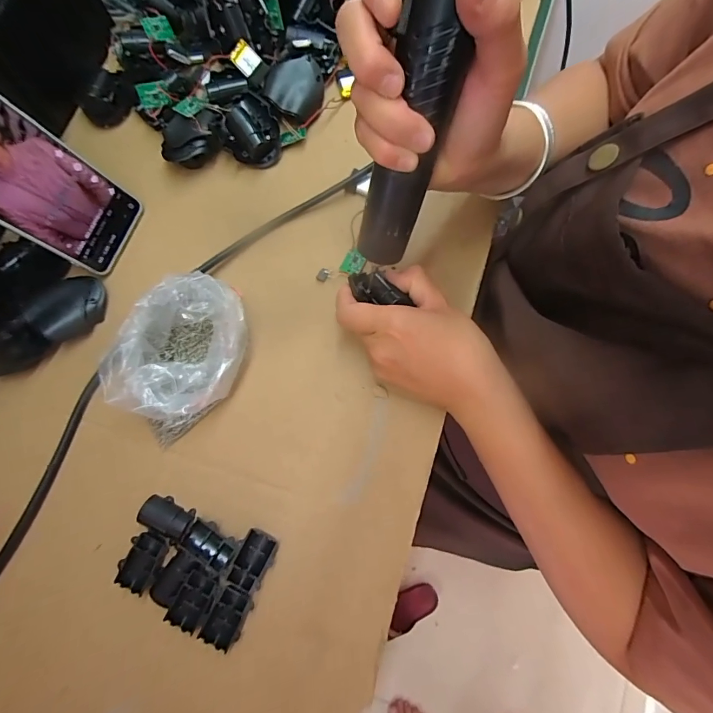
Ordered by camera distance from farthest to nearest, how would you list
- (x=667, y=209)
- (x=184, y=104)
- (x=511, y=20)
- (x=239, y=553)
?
(x=184, y=104), (x=239, y=553), (x=667, y=209), (x=511, y=20)

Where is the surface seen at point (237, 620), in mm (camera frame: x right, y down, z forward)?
(-83, 183, 272)

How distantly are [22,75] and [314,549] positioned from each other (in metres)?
0.483

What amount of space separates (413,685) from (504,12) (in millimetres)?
1156

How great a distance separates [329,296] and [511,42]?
20.7 cm

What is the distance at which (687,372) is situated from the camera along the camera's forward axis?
0.659ft

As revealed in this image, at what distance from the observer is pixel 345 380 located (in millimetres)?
320

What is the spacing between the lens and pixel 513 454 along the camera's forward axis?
0.287 meters

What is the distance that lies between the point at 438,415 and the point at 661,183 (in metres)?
0.199

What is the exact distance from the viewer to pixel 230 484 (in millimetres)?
301

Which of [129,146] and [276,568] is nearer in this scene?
[276,568]

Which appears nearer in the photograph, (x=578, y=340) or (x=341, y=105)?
(x=578, y=340)

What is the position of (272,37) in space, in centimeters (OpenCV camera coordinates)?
(-8.1, -30.7, 37.6)

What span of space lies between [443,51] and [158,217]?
285mm

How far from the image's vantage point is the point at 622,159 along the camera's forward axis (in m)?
0.226

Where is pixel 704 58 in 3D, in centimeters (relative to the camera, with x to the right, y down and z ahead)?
(18.2, -15.6, 20.5)

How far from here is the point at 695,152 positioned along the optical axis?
19.9 cm

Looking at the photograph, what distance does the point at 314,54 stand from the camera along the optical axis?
0.378m

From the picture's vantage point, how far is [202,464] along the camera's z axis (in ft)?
1.005

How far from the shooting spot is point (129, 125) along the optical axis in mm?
382

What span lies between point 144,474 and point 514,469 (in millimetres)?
283

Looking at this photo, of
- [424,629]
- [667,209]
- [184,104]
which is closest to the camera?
[667,209]

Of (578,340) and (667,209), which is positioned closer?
(667,209)
